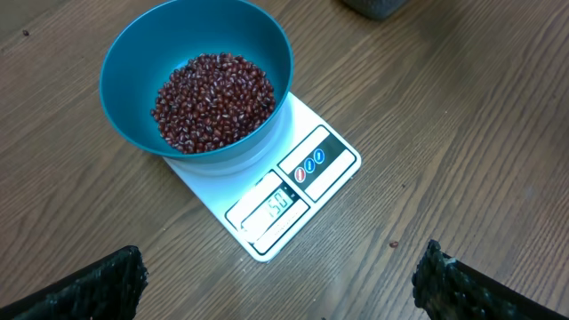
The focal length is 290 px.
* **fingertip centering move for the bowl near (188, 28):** Left by 10.0 centimetres, then up by 6.5 centimetres
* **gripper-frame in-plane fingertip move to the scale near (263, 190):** Left by 2.2 centimetres, then down by 8.4 centimetres
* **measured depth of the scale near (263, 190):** 29.3 centimetres
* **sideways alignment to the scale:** Left by 2.2 centimetres
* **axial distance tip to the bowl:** 25.6 centimetres
